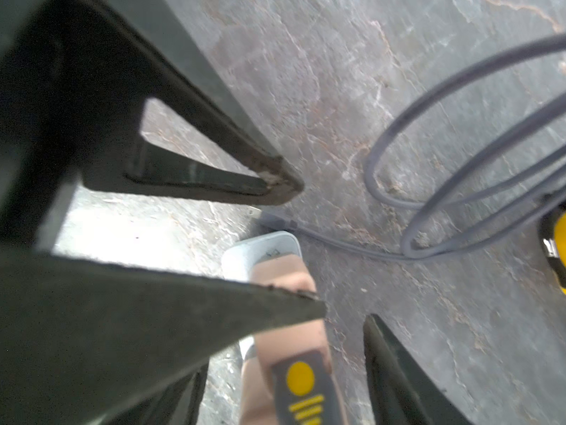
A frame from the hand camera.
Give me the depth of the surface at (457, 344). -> 0.172 metres from the camera.
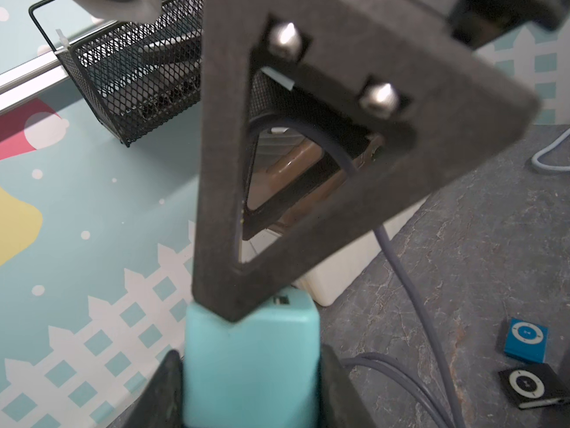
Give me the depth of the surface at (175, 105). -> 0.264 metres from the camera.
